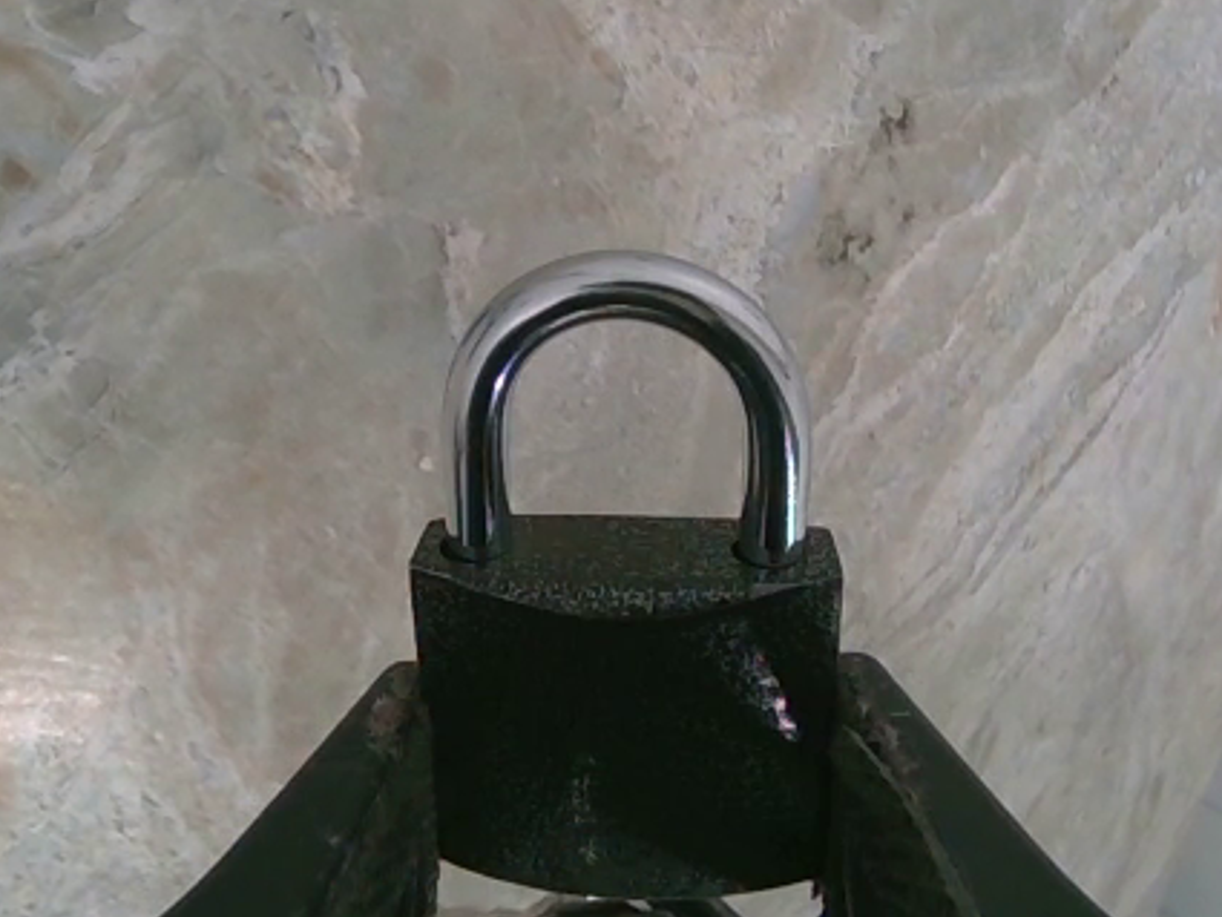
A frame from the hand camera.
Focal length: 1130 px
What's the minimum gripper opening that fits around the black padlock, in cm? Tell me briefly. roughly 3.4 cm
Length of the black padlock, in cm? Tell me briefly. Somewhere around 5.1 cm.
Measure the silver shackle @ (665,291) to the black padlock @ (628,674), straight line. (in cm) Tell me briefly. About 3.0 cm, straight-line.
